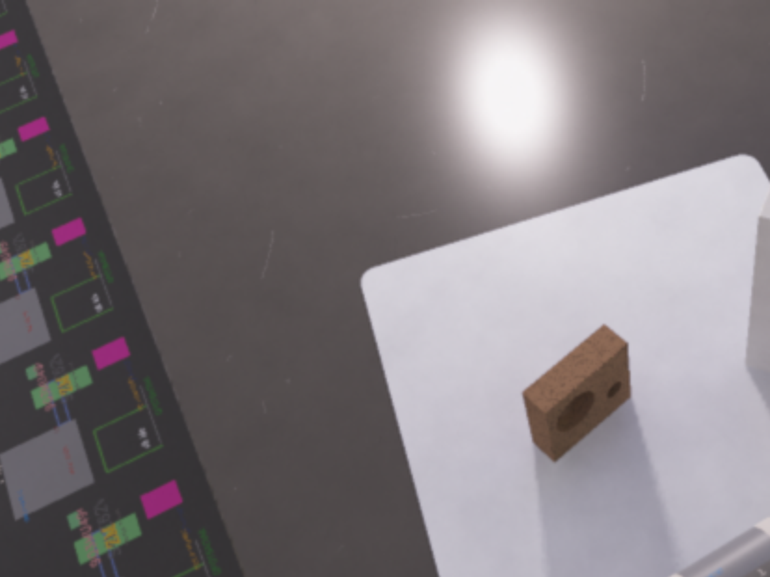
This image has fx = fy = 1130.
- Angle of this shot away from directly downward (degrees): 39 degrees
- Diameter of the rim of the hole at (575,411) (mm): 36 mm
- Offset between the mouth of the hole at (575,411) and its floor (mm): 12 mm
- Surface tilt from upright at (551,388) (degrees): 90 degrees
